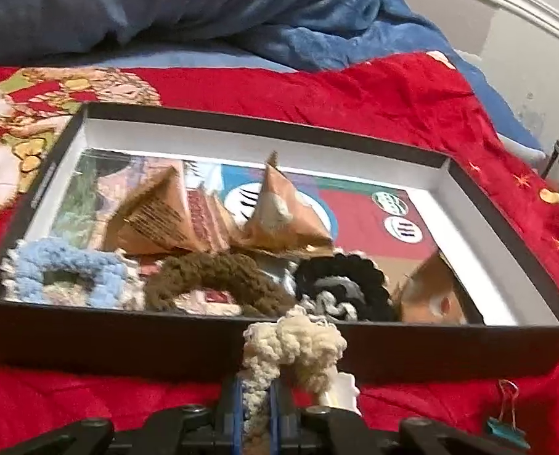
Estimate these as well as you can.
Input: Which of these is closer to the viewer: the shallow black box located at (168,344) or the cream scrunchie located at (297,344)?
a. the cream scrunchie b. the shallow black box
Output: a.
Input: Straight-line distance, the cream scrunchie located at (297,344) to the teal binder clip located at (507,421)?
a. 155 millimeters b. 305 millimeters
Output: a.
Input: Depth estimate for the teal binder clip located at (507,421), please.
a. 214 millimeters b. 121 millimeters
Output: a.
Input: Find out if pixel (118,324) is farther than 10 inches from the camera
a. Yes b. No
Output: b.
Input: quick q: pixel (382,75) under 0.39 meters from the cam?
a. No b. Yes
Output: a.
